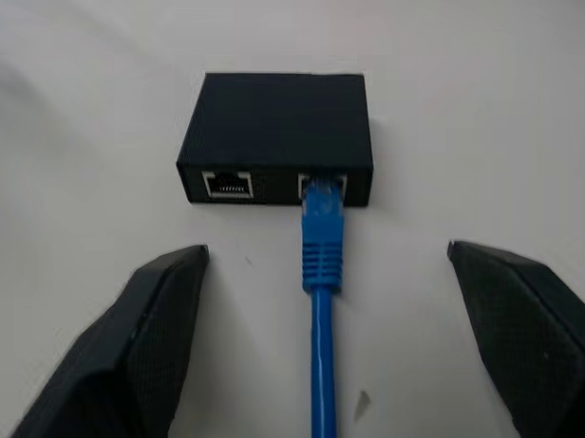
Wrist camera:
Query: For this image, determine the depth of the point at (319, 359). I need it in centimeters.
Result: 8.7 cm or so.
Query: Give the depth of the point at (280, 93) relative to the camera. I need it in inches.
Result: 5.0 in.
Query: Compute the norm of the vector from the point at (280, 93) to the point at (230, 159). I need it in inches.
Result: ~1.4 in
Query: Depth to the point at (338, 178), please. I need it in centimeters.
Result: Close to 10.9 cm.
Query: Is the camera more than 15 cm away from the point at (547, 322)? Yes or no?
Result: no
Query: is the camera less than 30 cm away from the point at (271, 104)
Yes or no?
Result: yes
